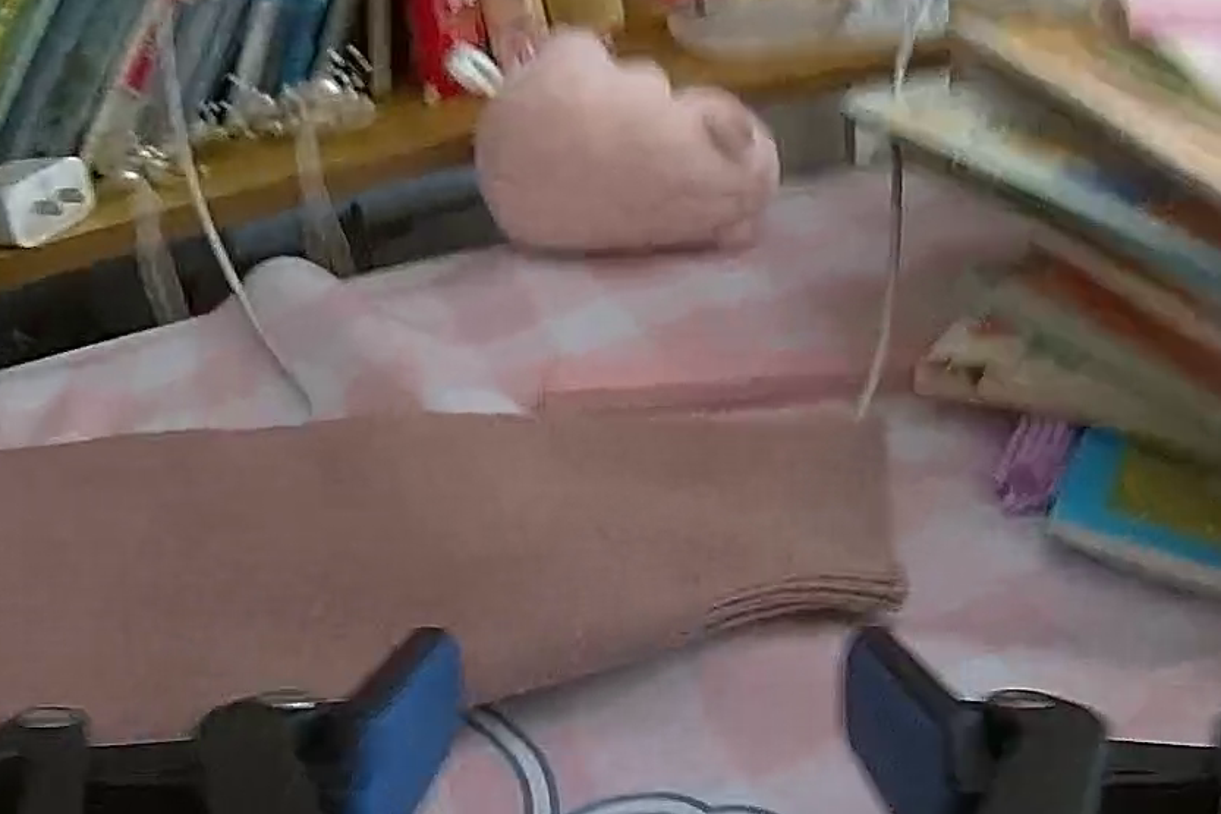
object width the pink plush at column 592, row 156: 7.2 cm
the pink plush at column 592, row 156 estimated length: 10.9 cm
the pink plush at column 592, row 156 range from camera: 37.8 cm
